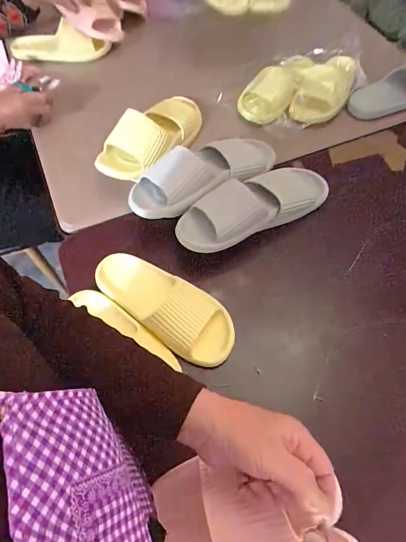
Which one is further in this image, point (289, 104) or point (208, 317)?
point (289, 104)

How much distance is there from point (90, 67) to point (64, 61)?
6.3 cm

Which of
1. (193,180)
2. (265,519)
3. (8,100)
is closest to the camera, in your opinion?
(265,519)

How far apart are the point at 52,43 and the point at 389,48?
2.826 ft

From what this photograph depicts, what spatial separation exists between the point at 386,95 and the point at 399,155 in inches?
5.52

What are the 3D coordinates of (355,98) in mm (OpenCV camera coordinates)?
(352, -398, 805)

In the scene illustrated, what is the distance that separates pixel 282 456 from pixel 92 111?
1039mm

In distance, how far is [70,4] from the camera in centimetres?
82.0

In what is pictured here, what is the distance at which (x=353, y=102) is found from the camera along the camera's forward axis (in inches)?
31.58

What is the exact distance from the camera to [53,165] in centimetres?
98.5

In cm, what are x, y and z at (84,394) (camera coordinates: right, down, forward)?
(-8.0, 8.3, 23.3)

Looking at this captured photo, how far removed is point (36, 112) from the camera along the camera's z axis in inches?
28.29

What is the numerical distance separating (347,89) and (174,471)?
84.4cm

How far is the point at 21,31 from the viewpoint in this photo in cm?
91.5

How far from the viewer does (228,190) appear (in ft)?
1.931

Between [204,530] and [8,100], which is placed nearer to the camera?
[204,530]

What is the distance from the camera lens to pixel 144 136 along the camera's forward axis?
0.673 meters

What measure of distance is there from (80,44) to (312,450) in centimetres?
98.6

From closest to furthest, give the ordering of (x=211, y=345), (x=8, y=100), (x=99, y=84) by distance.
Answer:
(x=211, y=345)
(x=8, y=100)
(x=99, y=84)

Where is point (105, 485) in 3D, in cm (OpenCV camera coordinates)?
(-5.8, 12.8, 20.7)

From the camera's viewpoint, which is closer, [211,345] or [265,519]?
[265,519]

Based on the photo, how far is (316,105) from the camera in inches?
30.39

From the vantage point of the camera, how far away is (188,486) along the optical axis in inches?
16.04
